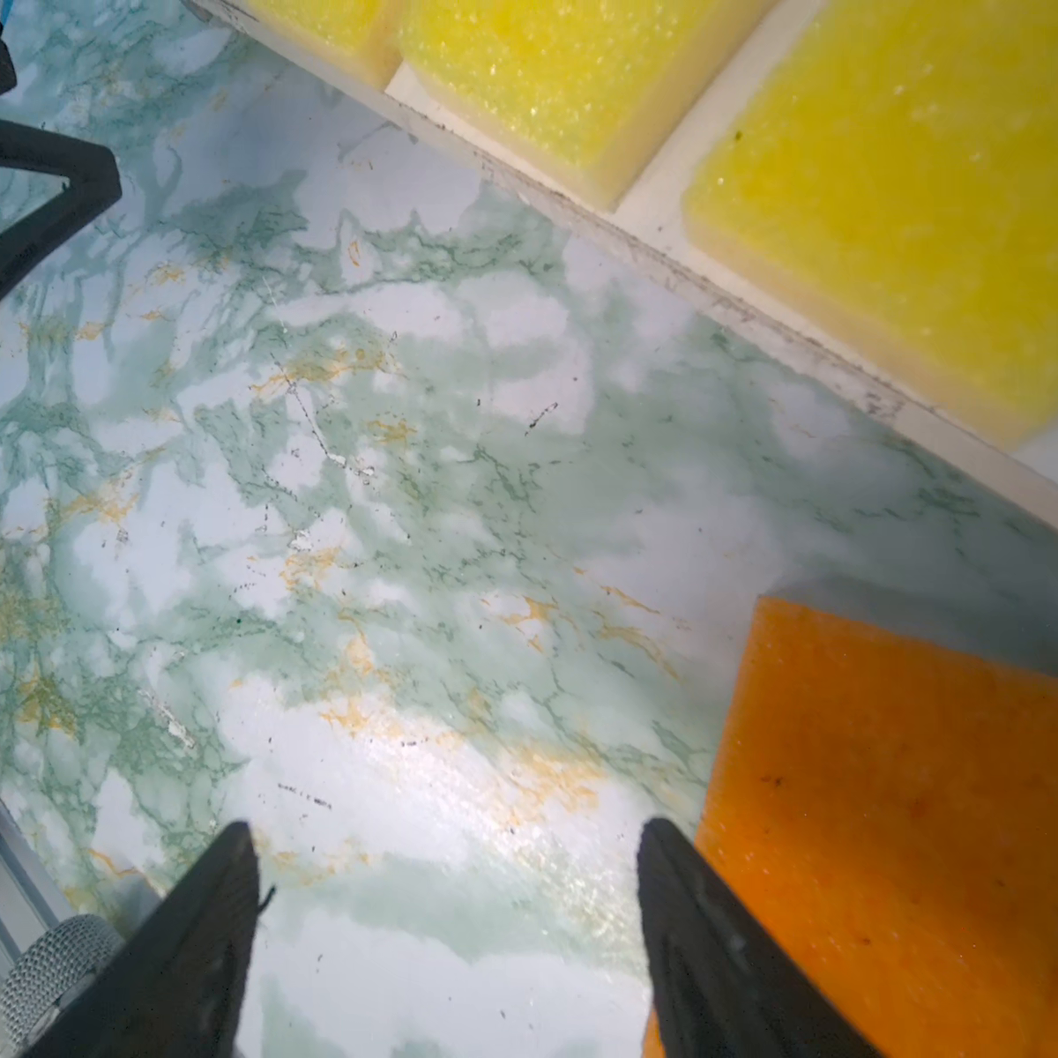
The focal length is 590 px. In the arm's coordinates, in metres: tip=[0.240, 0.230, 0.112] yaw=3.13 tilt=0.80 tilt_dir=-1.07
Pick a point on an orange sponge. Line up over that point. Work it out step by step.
Orange sponge: pixel (912, 765)
Going straight down, the gripper lands at: (587, 752)
Gap right in the picture ≈ 0.078 m
Gap up in the picture ≈ 0.005 m (as if seen from straight overhead; perspective puts the point's pixel below the landing spot)
Picture right, in the arm's axes = (cos(yaw), sin(yaw)) = (cos(3.13), sin(3.13)) = (-1.000, 0.012)
Picture up, in the arm's axes = (-sin(yaw), cos(yaw)) = (-0.012, -1.000)
Move = gap right × picture right + gap up × picture up = 0.078 × (-1.000, 0.012) + 0.005 × (-0.012, -1.000) = (-0.078, -0.004) m
New position = tip + move = (0.240, 0.230) + (-0.078, -0.004) = (0.162, 0.226) m
Length of the move = √((-0.078)² + (-0.004)²) = 0.078 m
Lined up to begin with (within 0.02 m)? 0.078 ≥ 0.02, so no
